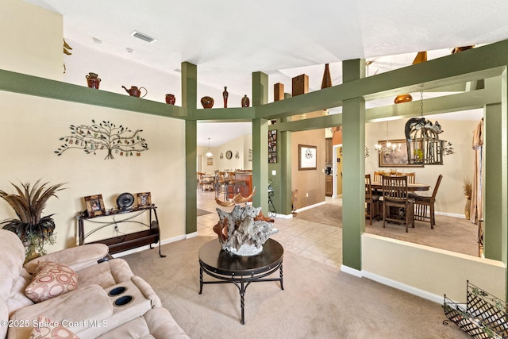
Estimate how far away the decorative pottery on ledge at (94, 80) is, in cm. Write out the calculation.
Opposite edges: (93, 72), (93, 88)
Physical span ≈ 23.0 cm
Span in the image = 88 − 72 = 16 px
Focal length ≈ 210 px
Distance from the camera = focal length × physical span ÷ span in the image = 210 × 23.0 ÷ 16 = 301.9 cm
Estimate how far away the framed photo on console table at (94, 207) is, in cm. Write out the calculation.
Opposite edges: (93, 195), (96, 216)
Physical span ≈ 29.7 cm
Span in the image = √((96 − 93)² + (216 − 195)²) = 21 px
Distance from the camera = focal length × physical span ÷ span in the image = 210 × 29.7 ÷ 21 = 297.0 cm
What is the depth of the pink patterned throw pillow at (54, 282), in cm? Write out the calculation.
Opposite edges: (26, 286), (77, 286)
Physical span ≈ 34.8 cm
Span in the image = 77 − 26 = 51 px
Distance from the camera = focal length × physical span ÷ span in the image = 210 × 34.8 ÷ 51 = 143.3 cm
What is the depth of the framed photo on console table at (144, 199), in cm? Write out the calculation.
Opposite edges: (135, 200), (151, 200)
Physical span ≈ 25.3 cm
Span in the image = 151 − 135 = 16 px
Distance from the camera = focal length × physical span ÷ span in the image = 210 × 25.3 ÷ 16 = 332.1 cm
